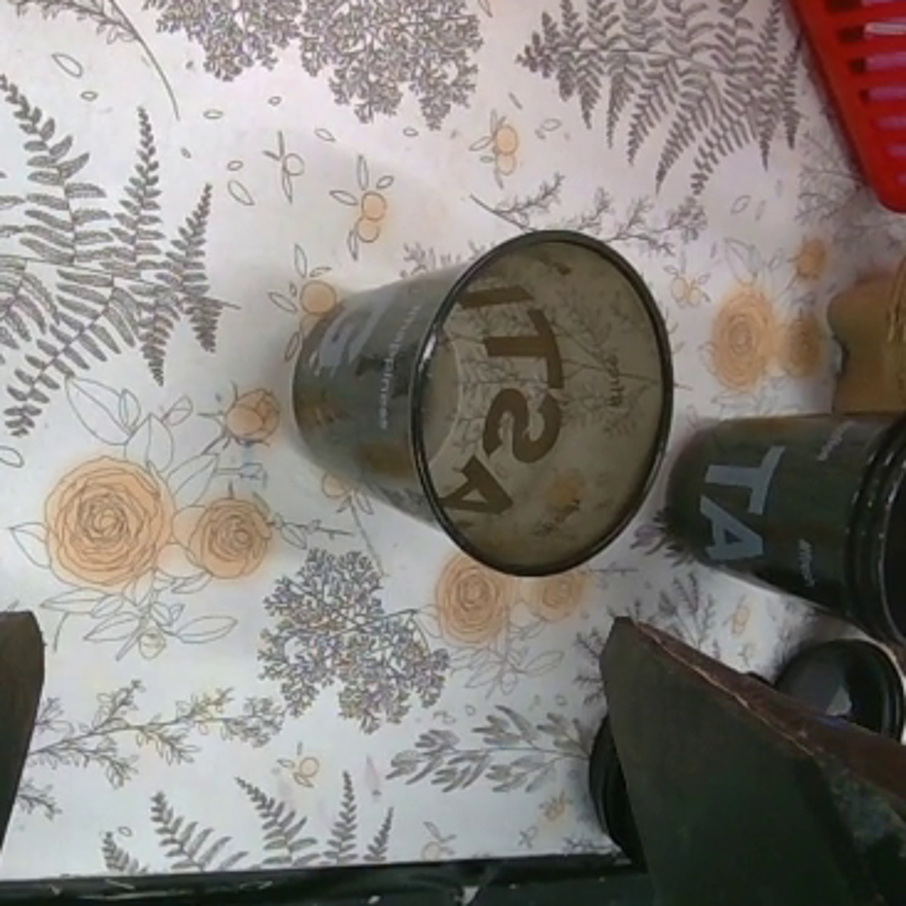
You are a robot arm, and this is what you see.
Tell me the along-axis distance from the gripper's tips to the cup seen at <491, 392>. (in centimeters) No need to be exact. about 16 cm
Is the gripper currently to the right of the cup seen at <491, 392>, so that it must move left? no
